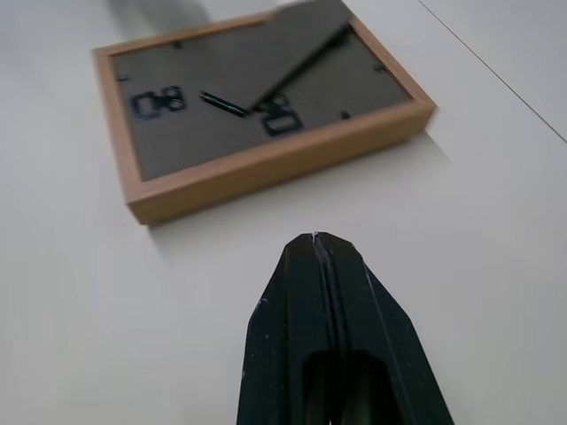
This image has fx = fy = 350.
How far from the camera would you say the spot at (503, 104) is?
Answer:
22.6 cm
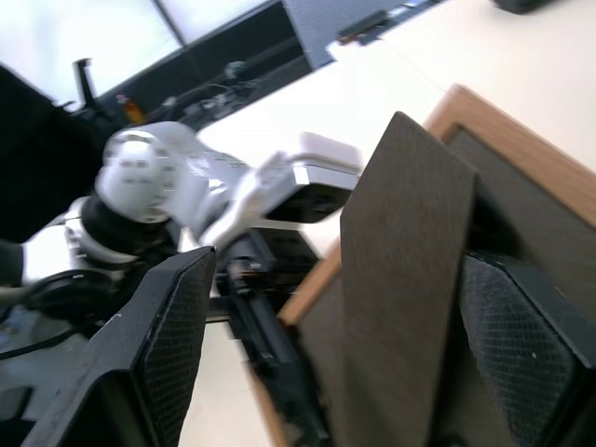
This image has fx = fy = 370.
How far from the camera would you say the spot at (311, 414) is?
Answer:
15.6 cm
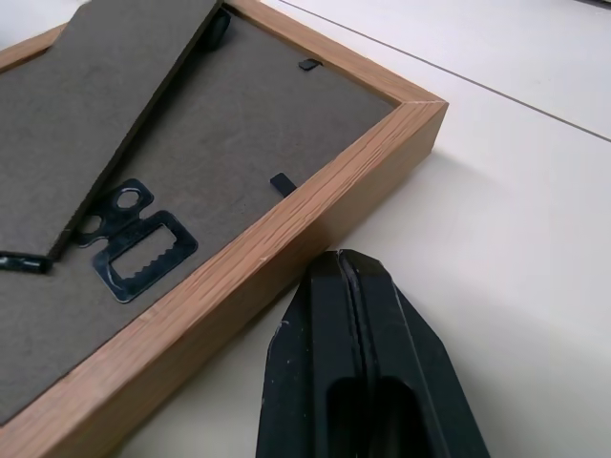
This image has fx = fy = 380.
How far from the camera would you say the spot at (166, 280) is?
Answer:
8.4 cm
